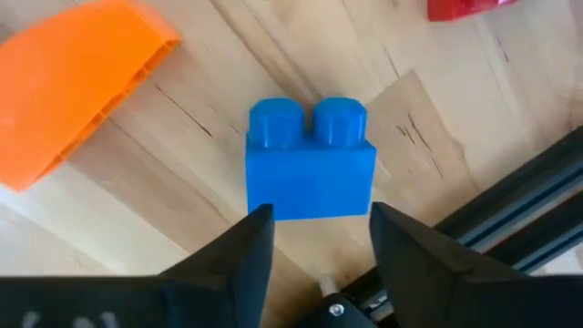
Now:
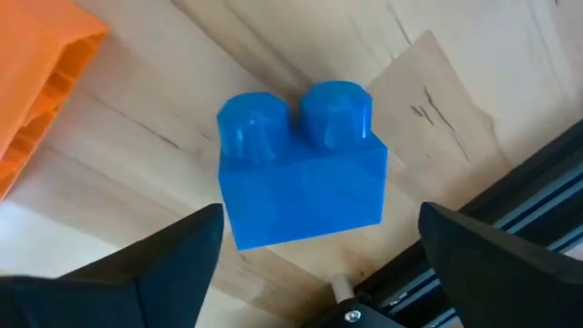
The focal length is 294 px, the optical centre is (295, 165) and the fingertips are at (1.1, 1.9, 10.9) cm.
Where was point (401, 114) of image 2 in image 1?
[389, 131]
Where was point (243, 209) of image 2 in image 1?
[262, 181]
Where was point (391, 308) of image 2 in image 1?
[371, 311]
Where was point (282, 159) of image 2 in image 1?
[295, 148]
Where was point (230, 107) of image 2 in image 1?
[261, 106]
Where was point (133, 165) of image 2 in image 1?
[172, 145]
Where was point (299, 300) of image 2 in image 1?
[288, 296]
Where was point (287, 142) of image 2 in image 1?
[300, 137]
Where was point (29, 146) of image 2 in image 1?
[100, 119]
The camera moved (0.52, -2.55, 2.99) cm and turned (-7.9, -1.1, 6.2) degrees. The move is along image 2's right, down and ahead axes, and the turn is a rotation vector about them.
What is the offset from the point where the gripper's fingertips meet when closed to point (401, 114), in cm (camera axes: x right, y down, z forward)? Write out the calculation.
Match in image 1: (389, 131)
Lens distortion: small
Corrected for the turn = (389, 131) rotated by (7.9, 1.1, -6.2) degrees = (391, 78)
Parallax in y = 78 - 114 = -36 px
Pixels from centre = 78 - 165 = -87 px
Depth = (focal length * move down - pixels from centre * move ahead) / parallax = (294 * (-2.55) - (-87) * 2.99) / (-36) = (-749.7 - (-260.13)) / (-36) = -489.57 / (-36) = 13.6 cm
Right of the camera = (x - centre x) * depth / focal length = (401 - 295) * 13.6 / 294 = 4.9 cm
Down from the camera = (y - centre y) * depth / focal length = (114 - 165) * 13.6 / 294 = -2.4 cm
Offset = (right, down, depth) - fingertips = (4.9, -2.4, 13.6) - (1.1, 1.9, 10.9) = (3.8, -4.3, 2.7) cm
Between the fingers? no
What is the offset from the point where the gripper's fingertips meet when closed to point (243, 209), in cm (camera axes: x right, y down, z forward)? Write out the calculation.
Match in image 1: (262, 181)
Lens distortion: small
Corrected for the turn = (262, 181) rotated by (7.9, 1.1, -6.2) degrees = (267, 144)
Parallax in y = 144 - 209 = -65 px
Pixels from centre = 144 - 165 = -21 px
Depth = (focal length * move down - pixels from centre * move ahead) / parallax = (294 * (-2.55) - (-21) * 2.99) / (-65) = (-749.7 - (-62.79)) / (-65) = -686.91 / (-65) = 10.6 cm
Right of the camera = (x - centre x) * depth / focal length = (243 - 295) * 10.6 / 294 = -1.9 cm
Down from the camera = (y - centre y) * depth / focal length = (209 - 165) * 10.6 / 294 = 1.6 cm
Offset = (right, down, depth) - fingertips = (-1.9, 1.6, 10.6) - (1.1, 1.9, 10.9) = (-3.0, -0.3, -0.3) cm
Between the fingers? maybe
